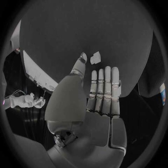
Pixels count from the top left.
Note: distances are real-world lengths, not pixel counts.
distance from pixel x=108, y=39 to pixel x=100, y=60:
1.9 inches.
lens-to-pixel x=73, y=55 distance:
5.4 inches.
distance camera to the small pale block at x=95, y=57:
4.3 inches.
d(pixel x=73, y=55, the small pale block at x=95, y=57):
2.7 inches.
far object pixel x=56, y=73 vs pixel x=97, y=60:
Pixel x=56, y=73.
